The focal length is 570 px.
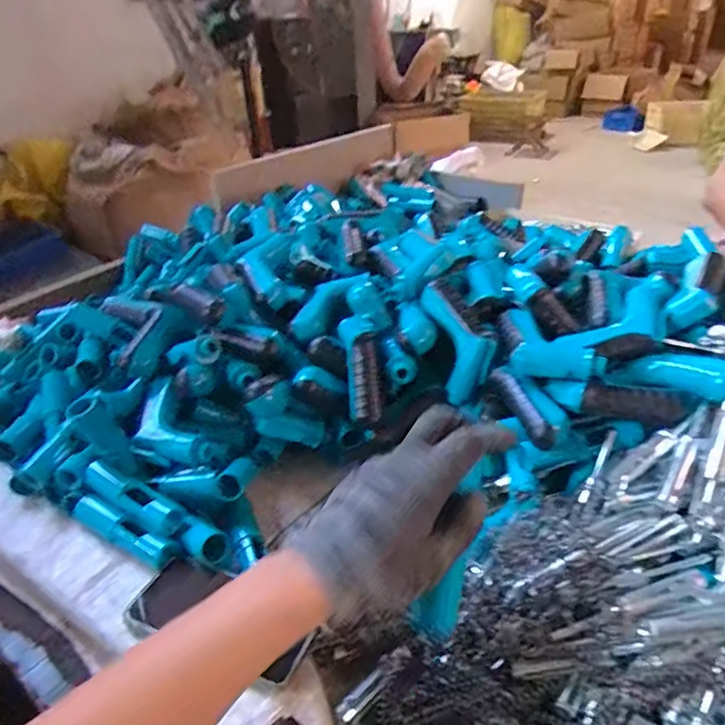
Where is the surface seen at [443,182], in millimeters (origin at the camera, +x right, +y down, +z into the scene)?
(190, -424, 1345)

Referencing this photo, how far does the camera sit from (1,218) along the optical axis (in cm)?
232.1

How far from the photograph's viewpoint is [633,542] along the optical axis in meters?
0.49

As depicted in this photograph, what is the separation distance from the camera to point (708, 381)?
21.31 inches

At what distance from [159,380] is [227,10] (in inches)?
63.73

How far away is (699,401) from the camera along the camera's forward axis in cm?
55.4

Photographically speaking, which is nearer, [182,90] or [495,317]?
[495,317]

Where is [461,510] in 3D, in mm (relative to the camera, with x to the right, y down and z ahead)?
(60, 90, 347)

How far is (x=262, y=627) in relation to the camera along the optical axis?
0.31 meters

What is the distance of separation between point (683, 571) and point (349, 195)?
1062 millimetres

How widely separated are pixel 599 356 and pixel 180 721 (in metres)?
0.46

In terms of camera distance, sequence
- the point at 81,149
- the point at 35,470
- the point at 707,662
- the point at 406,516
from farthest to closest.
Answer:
the point at 81,149
the point at 35,470
the point at 707,662
the point at 406,516

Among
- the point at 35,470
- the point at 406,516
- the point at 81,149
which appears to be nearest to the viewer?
the point at 406,516

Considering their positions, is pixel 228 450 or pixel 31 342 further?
pixel 31 342

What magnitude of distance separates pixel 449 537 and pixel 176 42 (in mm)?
1945

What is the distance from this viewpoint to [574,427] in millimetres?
579

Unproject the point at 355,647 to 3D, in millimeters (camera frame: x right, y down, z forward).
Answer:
(-6, 242, 487)

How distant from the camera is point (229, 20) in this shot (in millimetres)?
1863

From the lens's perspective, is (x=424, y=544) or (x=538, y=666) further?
(x=538, y=666)

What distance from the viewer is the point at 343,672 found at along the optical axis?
47.6 cm

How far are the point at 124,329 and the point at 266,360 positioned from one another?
0.22 m

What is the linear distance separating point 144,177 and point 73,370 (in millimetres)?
1936

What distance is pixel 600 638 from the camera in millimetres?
434
